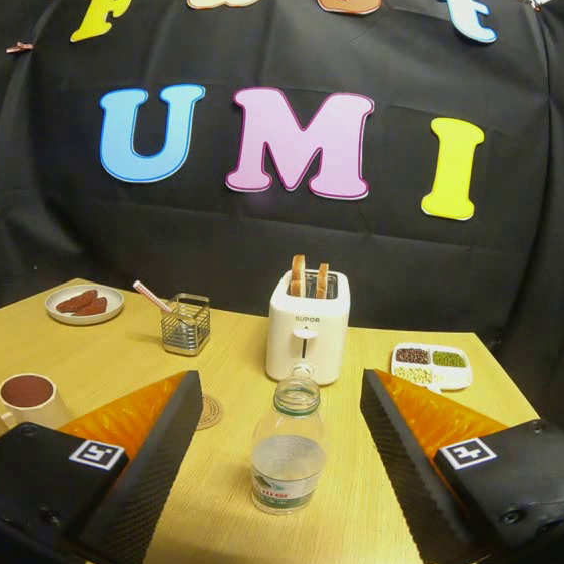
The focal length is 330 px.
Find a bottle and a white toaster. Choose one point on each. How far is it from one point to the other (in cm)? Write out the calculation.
Bottle: pixel (289, 453), depth ≈ 18.9 cm
White toaster: pixel (306, 318), depth ≈ 47.4 cm
Offset across the image ≈ 5.3 cm
Depth offset = 47.4 − 18.9 = 28.5 cm
Distance = √(offset across the image² + depth offset²) = √(5.3² + 28.5²) = 29.0 cm
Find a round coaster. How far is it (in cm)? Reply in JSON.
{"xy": [212, 411], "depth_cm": 41.2}
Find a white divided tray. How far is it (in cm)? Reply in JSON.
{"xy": [453, 378], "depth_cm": 47.2}
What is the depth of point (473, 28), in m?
0.673
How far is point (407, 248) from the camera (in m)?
0.790
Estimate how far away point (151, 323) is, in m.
0.681
